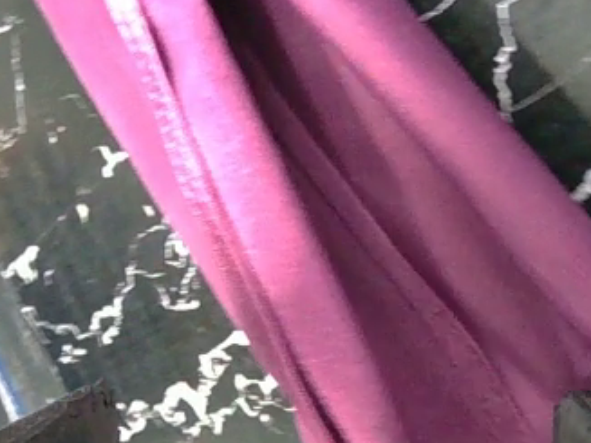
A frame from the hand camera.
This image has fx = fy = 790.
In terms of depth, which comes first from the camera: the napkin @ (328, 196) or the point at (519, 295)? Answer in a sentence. Comparing the napkin @ (328, 196) and the point at (519, 295), the smaller distance from the camera belongs to the point at (519, 295).
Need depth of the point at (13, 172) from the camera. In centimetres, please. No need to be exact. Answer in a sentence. The point at (13, 172) has a depth from the camera of 31 cm.
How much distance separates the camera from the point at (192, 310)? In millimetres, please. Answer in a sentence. The point at (192, 310) sits 244 mm from the camera.
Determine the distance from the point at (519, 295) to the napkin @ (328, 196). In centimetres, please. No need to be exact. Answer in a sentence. Taking depth into account, the point at (519, 295) and the napkin @ (328, 196) are 5 cm apart.
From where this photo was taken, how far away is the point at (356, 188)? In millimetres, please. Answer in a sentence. In camera coordinates, the point at (356, 188) has a depth of 163 mm.
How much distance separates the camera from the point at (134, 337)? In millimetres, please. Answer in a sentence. The distance between the lens and the point at (134, 337) is 280 mm.
